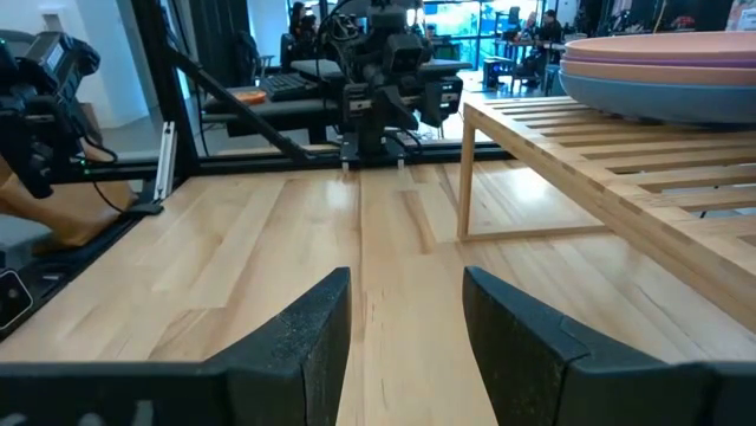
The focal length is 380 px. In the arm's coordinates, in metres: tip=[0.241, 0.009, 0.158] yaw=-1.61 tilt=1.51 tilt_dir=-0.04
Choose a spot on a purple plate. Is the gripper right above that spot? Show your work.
Purple plate: at (665, 63)
Spot straight below the gripper: below the picture
Gap right in the picture: about 0.184 m
Gap up in the picture: about 0.179 m
Picture right, in the arm's axes = (cos(yaw), sin(yaw)) = (cos(-1.61), sin(-1.61)) = (-0.039, -0.999)
Picture up, in the arm's axes = (-sin(yaw), cos(yaw)) = (0.999, -0.039)
Move = gap right * picture right + gap up * picture up = 0.184 * (-0.039, -0.999) + 0.179 * (0.999, -0.039) = (0.172, -0.191) m
Goal = tip + move = (0.241, 0.009) + (0.172, -0.191) = (0.413, -0.182) m
Length of the move = sqrt(0.172^2 + (-0.191)^2) = 0.257 m
Lined up (within 0.02 m)? 0.257 >= 0.02, so no
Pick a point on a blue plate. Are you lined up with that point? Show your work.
Blue plate: at (710, 105)
Spot straight below the gripper: below the picture
Gap right in the picture: about 0.212 m
Gap up in the picture: about 0.166 m
Picture right, in the arm's axes = (cos(yaw), sin(yaw)) = (cos(-1.61), sin(-1.61)) = (-0.039, -0.999)
Picture up, in the arm's axes = (-sin(yaw), cos(yaw)) = (0.999, -0.039)
Move = gap right * picture right + gap up * picture up = 0.212 * (-0.039, -0.999) + 0.166 * (0.999, -0.039) = (0.158, -0.218) m
Goal = tip + move = (0.241, 0.009) + (0.158, -0.218) = (0.399, -0.209) m
Length of the move = sqrt(0.158^2 + (-0.218)^2) = 0.269 m
Lined up (within 0.02 m)? 0.269 >= 0.02, so no
